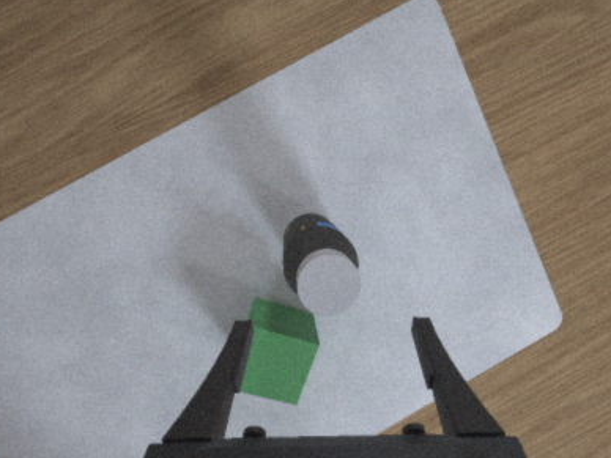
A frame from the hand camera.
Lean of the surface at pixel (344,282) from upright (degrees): 90
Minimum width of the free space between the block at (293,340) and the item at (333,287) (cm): 3.6
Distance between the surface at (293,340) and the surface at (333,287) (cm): 8.7
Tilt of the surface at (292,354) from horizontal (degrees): 0
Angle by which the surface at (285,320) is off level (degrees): 90
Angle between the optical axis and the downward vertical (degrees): 9
